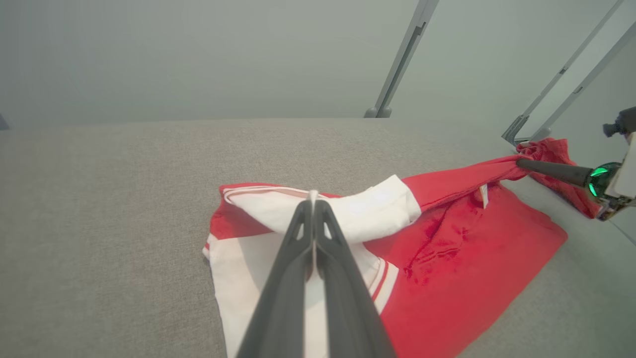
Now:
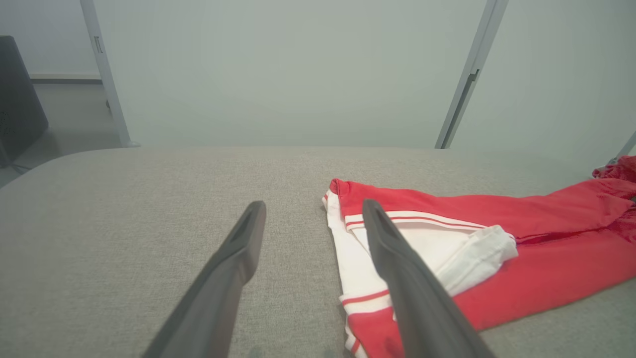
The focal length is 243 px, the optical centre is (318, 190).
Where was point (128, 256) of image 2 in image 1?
out of view
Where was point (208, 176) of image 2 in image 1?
[93, 196]
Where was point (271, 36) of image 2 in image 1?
out of view
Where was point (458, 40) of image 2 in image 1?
out of view
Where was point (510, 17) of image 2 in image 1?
out of view
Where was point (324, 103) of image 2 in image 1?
[253, 50]
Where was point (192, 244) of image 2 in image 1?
[82, 338]
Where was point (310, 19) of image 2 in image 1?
out of view
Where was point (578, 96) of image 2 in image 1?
[506, 57]
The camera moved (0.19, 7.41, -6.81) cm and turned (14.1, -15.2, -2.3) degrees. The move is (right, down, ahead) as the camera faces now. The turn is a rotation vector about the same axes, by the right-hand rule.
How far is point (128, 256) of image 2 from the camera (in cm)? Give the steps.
Match in image 1: out of view, so can't triangulate
Depth by eye ≈ 20.0 cm
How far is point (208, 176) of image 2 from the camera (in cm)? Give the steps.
Match in image 1: (93, 196)
Lens distortion: too large to triangulate
Depth by eye ≈ 31.6 cm
